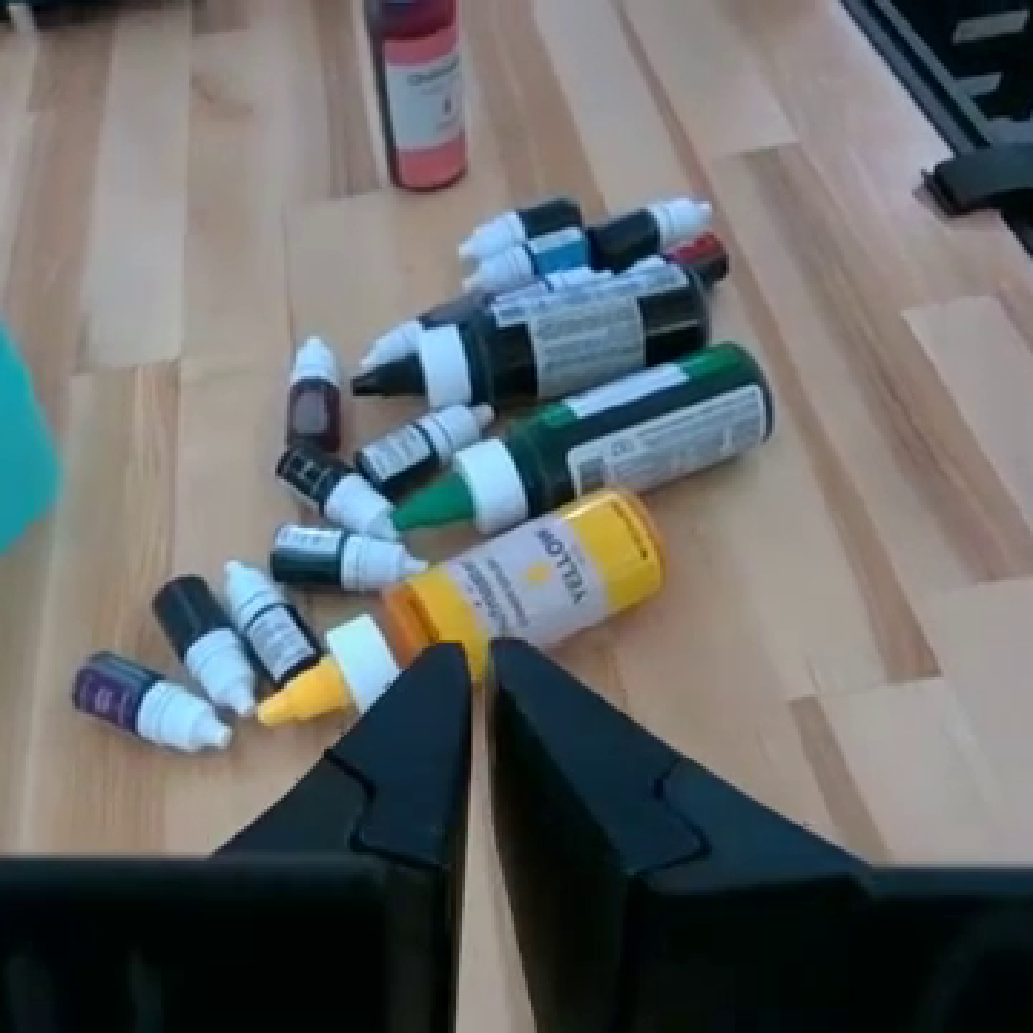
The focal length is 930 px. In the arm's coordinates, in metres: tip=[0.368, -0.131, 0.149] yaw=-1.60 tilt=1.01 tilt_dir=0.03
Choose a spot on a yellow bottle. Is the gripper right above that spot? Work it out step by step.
Yellow bottle: at (532, 578)
Going straight down, the gripper lands at: (496, 978)
Gap right in the picture ≈ 0.016 m
Gap up in the picture ≈ 0.092 m
Picture right, in the arm's axes = (cos(yaw), sin(yaw)) = (cos(-1.60), sin(-1.60)) = (-0.029, -1.000)
Picture up, in the arm's axes = (-sin(yaw), cos(yaw)) = (1.000, -0.029)
Move = gap right · picture right + gap up · picture up = 0.016 · (-0.029, -1.000) + 0.092 · (1.000, -0.029) = (0.092, -0.019) m
Goal = tip + move = (0.368, -0.131) + (0.092, -0.019) = (0.460, -0.150) m
Length of the move = √(0.092² + (-0.019)²) = 0.094 m
Lined up (within 0.02 m)? 0.094 ≥ 0.02, so no
